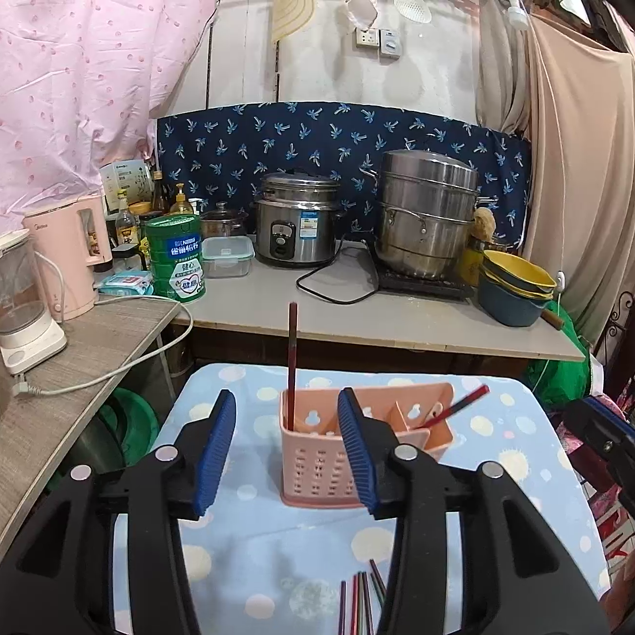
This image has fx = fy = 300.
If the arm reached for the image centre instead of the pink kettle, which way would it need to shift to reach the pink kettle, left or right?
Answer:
Left.
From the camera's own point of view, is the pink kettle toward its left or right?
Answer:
Left.
